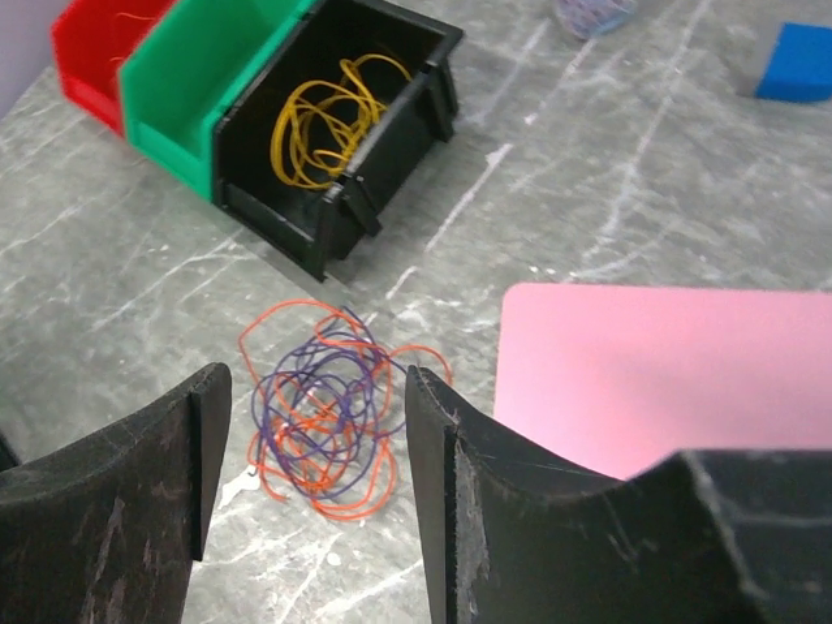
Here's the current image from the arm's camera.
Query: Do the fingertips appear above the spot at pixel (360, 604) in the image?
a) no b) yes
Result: b)
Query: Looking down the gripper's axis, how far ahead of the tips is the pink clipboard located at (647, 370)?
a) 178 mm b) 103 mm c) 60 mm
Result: b)
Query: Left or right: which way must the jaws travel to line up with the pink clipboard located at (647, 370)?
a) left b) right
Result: b)
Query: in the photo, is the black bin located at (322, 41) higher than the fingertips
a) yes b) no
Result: a)
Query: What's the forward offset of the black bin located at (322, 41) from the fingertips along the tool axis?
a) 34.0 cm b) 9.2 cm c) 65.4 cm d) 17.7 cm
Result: a)
